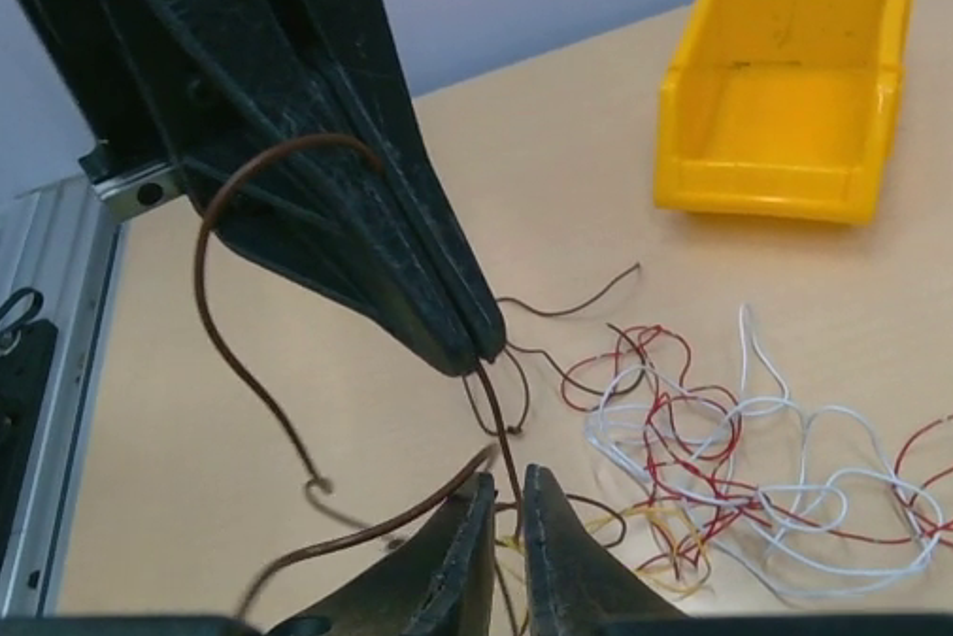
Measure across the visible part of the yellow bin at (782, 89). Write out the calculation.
Real size ≈ 11.9 cm
Edge pixels: (670, 69), (901, 87)
Size in pixels = sqrt((901 - 670)^2 + (87 - 69)^2) = 232 px
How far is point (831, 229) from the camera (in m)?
0.423
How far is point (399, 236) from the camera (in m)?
0.146
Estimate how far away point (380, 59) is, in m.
0.144
